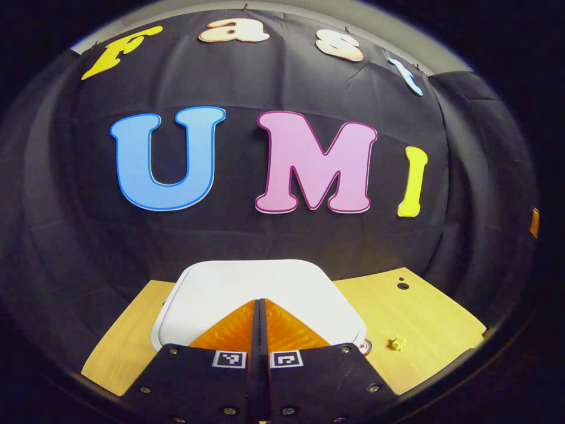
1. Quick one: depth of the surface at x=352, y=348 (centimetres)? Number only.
6
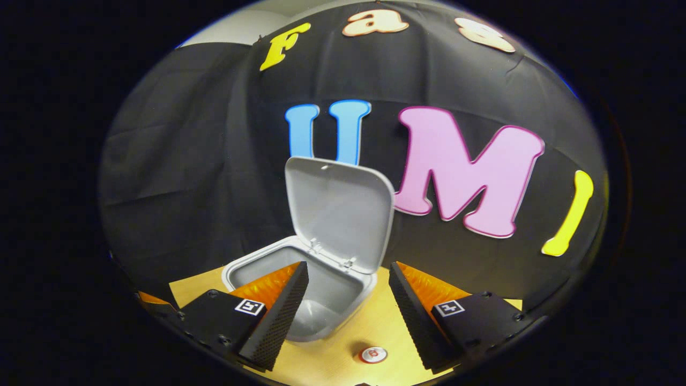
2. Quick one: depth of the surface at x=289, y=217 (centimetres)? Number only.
76
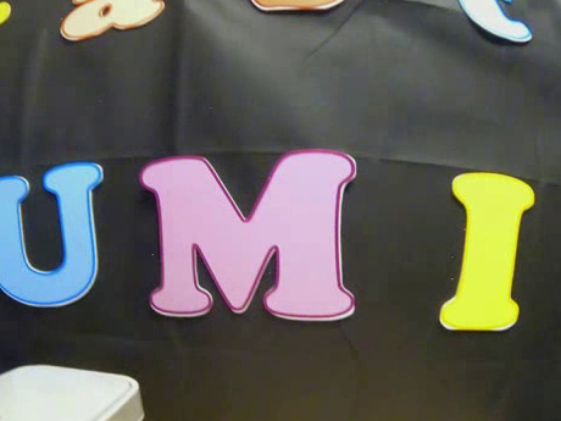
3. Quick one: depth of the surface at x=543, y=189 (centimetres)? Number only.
58
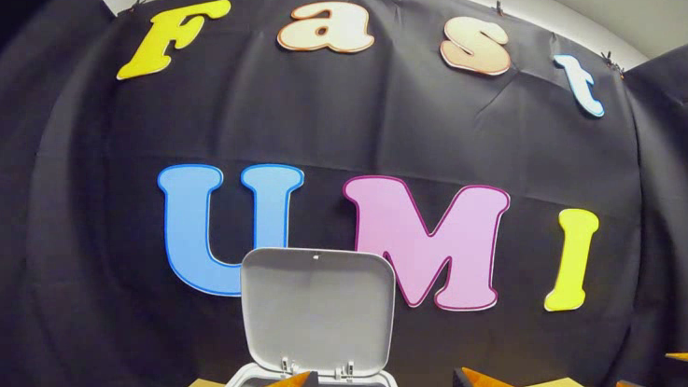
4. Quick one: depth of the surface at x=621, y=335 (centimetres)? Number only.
53
